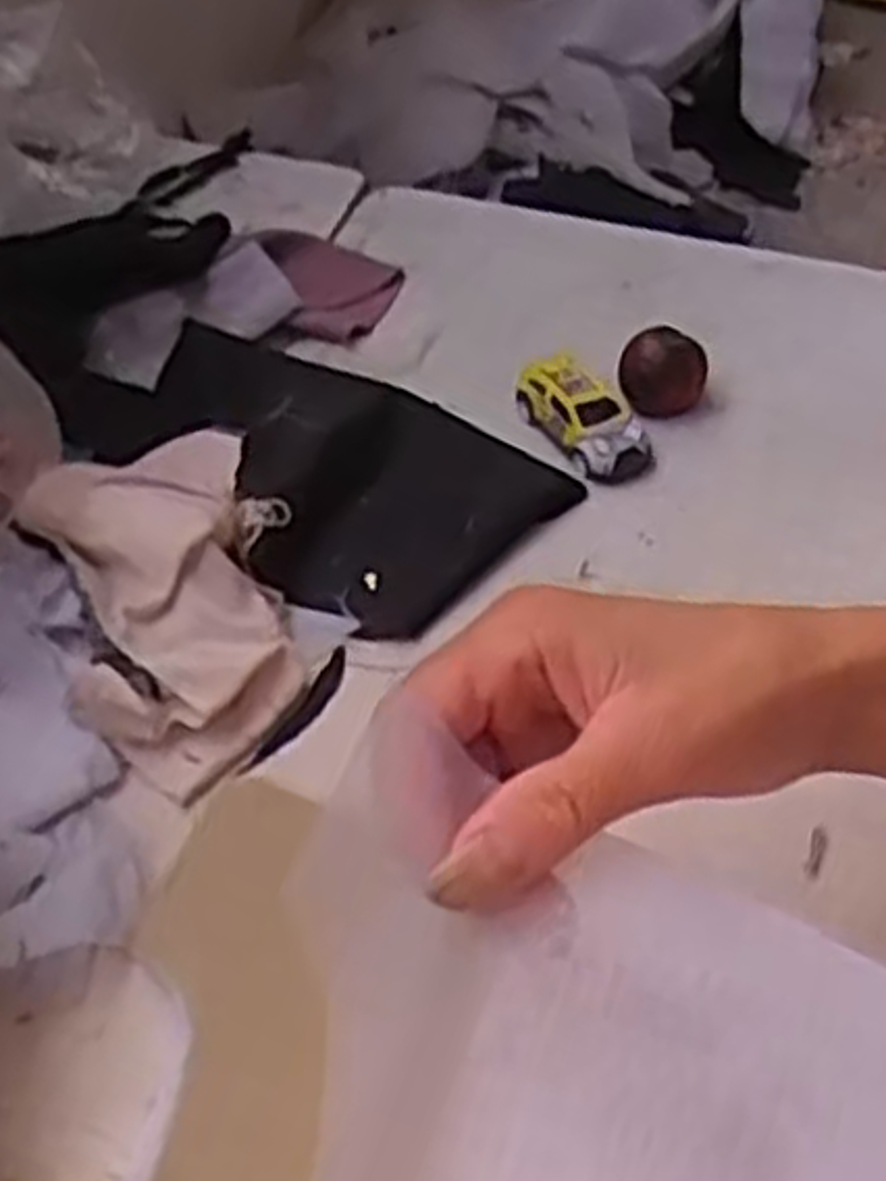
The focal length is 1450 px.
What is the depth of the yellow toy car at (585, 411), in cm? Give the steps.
Edges: (528, 365), (642, 475)
Real size ≈ 6.3 cm
Size in pixels = sqrt((642 - 528)^2 + (475 - 365)^2) = 158 px
Depth = focal length * real size / size in pixels = 1450 * 6.3 / 158 = 57.8 cm
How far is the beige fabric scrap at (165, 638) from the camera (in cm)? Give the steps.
Edges: (80, 462), (189, 804)
Real size ≈ 12.2 cm
Size in pixels = sqrt((189 - 80)^2 + (804 - 462)^2) = 359 px
Depth = focal length * real size / size in pixels = 1450 * 12.2 / 359 = 49.3 cm
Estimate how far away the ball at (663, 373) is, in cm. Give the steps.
Edges: (663, 325), (663, 420)
Real size ≈ 3.9 cm
Size in pixels = 420 - 325 = 95 px
Depth = focal length * real size / size in pixels = 1450 * 3.9 / 95 = 59.5 cm
